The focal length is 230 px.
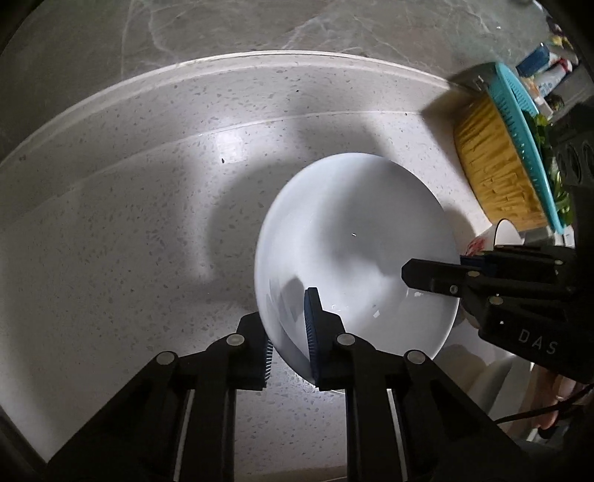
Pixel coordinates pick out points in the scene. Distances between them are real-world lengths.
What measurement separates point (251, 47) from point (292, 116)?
6.9 centimetres

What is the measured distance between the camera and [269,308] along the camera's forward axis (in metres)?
0.084

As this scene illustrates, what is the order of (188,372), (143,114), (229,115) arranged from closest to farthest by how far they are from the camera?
1. (188,372)
2. (143,114)
3. (229,115)

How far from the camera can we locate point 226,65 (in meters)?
0.097

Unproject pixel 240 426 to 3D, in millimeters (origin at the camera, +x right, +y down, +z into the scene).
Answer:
(-31, 116, 103)

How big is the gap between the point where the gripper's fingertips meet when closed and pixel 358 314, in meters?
0.045

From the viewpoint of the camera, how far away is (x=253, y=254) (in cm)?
13.1

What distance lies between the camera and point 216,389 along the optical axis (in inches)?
2.07

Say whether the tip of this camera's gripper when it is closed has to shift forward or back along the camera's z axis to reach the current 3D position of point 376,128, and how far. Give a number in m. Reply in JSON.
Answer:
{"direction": "forward", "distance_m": 0.050}

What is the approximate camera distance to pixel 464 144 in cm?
23.2

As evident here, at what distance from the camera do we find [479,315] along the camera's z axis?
0.086 meters

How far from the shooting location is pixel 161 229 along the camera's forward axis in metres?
0.120

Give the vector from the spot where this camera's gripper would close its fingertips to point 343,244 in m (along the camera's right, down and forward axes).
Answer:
(0.032, -0.030, 0.012)

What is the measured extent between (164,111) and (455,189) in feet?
0.873

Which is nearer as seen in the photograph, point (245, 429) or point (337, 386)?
point (337, 386)

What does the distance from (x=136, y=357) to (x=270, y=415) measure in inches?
3.45

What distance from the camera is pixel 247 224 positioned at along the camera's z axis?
13.4 cm

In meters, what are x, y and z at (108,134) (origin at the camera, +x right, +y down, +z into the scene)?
(-0.111, -0.062, 0.096)

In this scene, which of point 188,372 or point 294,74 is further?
point 294,74

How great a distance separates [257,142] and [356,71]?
92 millimetres

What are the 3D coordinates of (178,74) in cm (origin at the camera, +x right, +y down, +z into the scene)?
(-6.1, -8.7, 8.9)

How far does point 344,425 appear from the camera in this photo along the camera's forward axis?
0.385ft

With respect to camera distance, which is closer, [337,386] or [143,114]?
[337,386]

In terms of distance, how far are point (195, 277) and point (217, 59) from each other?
123 mm

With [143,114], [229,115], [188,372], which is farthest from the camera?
[229,115]

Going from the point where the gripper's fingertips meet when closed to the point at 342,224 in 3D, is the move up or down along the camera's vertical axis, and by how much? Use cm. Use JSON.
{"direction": "up", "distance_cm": 4.2}

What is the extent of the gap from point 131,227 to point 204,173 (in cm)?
5.7
